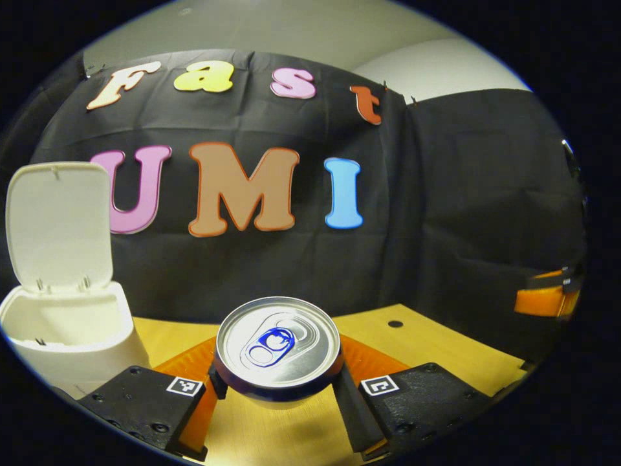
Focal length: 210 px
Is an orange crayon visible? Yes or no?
no

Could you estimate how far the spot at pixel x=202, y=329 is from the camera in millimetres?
Roughly 483 millimeters from the viewpoint.

